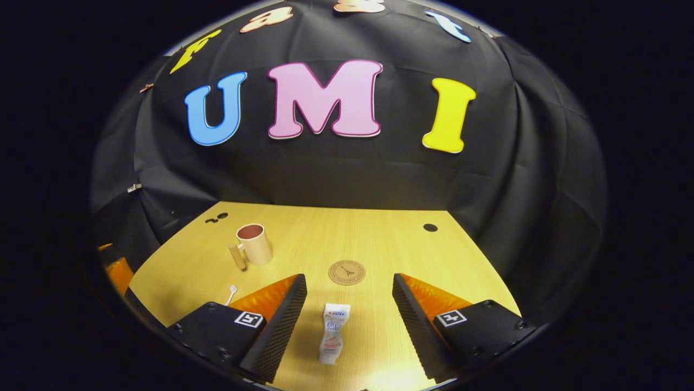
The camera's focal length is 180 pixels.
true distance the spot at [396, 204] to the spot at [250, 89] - 73 centimetres
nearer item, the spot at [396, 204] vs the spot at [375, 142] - the spot at [375, 142]
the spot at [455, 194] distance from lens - 64 centimetres
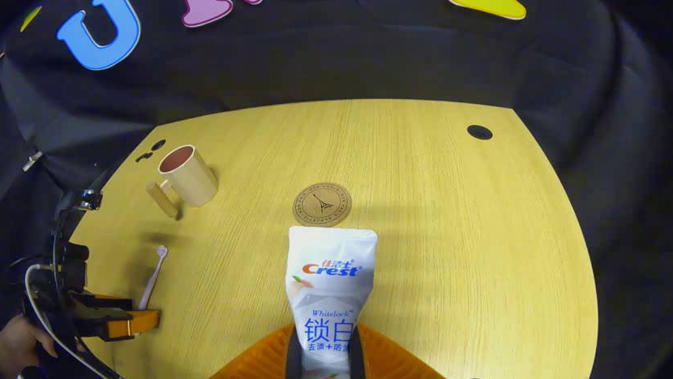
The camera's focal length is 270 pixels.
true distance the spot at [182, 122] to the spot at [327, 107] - 49 centimetres
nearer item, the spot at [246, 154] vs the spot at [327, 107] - the spot at [246, 154]
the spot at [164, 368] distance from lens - 22 centimetres
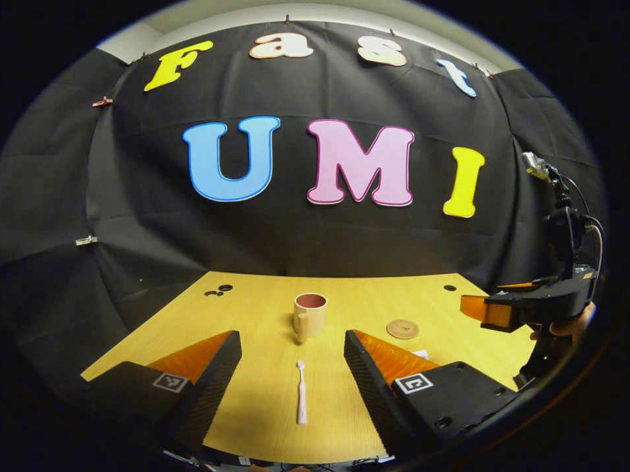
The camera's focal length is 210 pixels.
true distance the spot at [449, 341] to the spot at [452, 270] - 50 centimetres
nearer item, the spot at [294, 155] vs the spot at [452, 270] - the spot at [294, 155]
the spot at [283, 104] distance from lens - 55 centimetres
